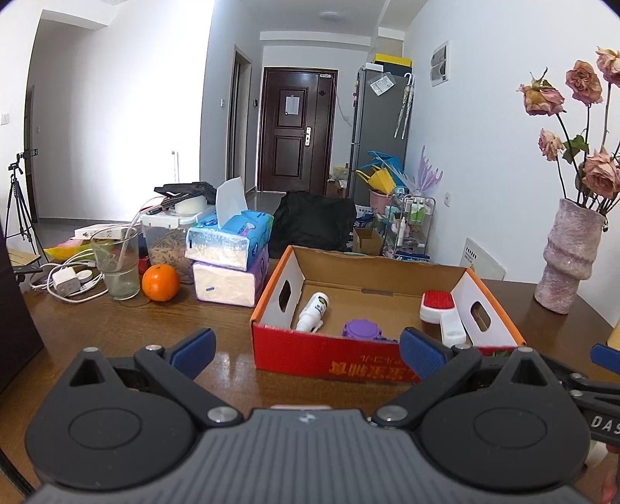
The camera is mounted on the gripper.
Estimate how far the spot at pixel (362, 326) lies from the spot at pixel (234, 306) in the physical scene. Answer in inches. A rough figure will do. 8 inches
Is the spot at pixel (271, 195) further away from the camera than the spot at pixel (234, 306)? yes
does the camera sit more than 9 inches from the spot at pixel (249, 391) yes
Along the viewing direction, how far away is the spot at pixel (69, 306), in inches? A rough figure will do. 14 inches
